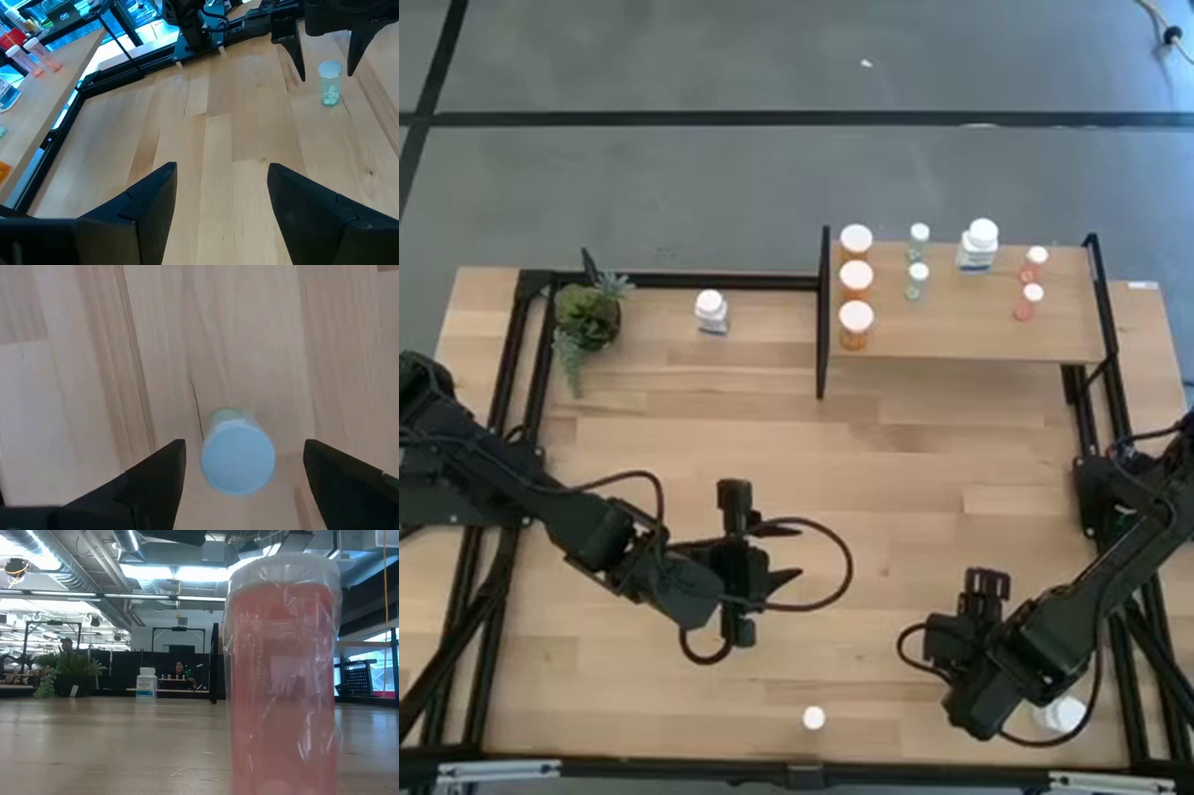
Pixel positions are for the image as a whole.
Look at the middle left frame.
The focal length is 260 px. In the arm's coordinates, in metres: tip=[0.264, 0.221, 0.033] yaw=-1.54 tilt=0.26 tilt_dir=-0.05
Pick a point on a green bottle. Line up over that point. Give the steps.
Green bottle: pixel (237, 452)
Where the gripper would land: (250, 451)
Gap right in the picture ≈ -0.007 m
Gap up in the picture ≈ 0.005 m
Picture right, in the arm's axes = (cos(yaw), sin(yaw)) = (cos(-1.54), sin(-1.54)) = (0.031, -1.000)
Picture up, in the arm's axes = (-sin(yaw), cos(yaw)) = (1.000, 0.031)
Move = gap right * picture right + gap up * picture up = -0.007 * (0.031, -1.000) + 0.005 * (1.000, 0.031) = (0.005, 0.007) m
Target = tip + move = (0.264, 0.221) + (0.005, 0.007) = (0.269, 0.228) m
Length of the move = sqrt(0.005^2 + 0.007^2) = 0.009 m
Lined up before the move (within 0.02 m)? 0.009 < 0.02, so yes
